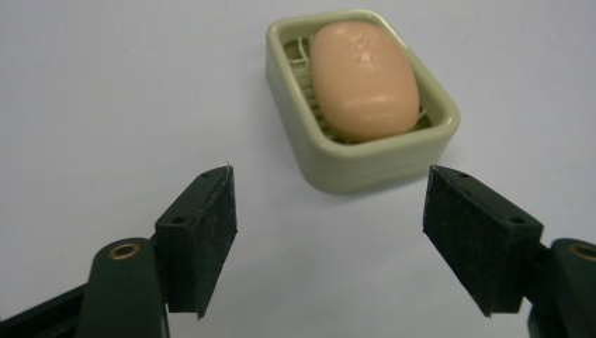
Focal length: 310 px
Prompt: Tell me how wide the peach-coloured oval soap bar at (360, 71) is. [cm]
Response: roughly 5.4 cm

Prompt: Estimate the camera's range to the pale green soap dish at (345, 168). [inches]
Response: Approximately 5.9 in.

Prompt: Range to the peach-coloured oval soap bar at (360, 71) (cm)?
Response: Somewhere near 15.8 cm.

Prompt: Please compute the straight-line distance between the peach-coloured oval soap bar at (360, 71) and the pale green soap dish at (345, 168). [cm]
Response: approx 5.2 cm

